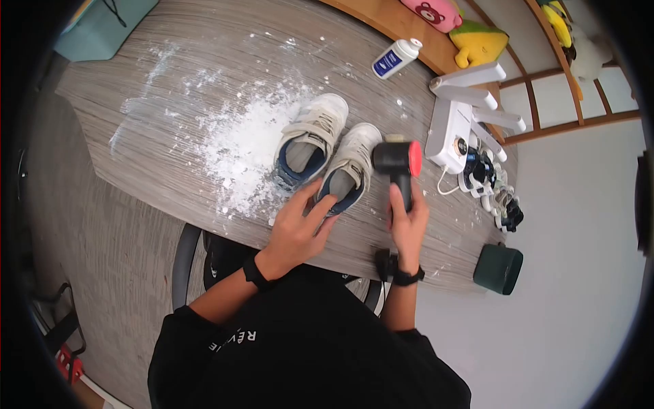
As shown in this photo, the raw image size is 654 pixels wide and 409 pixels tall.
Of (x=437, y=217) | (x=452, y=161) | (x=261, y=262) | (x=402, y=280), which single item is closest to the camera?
(x=261, y=262)

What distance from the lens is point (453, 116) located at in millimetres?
398

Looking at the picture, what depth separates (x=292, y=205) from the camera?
29.0 cm

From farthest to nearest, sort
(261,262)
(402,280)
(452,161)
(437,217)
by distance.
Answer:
(437,217), (452,161), (402,280), (261,262)

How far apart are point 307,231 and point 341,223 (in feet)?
0.413

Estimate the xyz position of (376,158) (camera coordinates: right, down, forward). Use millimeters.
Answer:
(69, -73, 329)

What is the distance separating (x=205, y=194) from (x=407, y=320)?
17.91 inches

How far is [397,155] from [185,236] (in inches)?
18.98

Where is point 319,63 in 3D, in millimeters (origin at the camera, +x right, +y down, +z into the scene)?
(-30, -283, 351)

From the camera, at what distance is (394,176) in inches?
13.30

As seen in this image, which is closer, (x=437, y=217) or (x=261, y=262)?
(x=261, y=262)

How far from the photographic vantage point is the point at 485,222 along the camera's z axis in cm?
59.1

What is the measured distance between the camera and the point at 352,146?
1.069 ft

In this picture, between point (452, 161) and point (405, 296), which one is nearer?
point (405, 296)

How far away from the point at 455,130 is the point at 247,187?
1.478 ft

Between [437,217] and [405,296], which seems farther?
[437,217]

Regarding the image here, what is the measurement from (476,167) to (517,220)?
431 millimetres

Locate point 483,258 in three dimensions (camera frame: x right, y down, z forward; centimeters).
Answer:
(51.3, 18.8, 56.9)

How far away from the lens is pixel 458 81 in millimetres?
363

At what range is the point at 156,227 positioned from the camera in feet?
2.843

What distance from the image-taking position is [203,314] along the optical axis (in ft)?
0.916

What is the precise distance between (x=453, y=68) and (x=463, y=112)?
0.561ft

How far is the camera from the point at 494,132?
0.526 metres
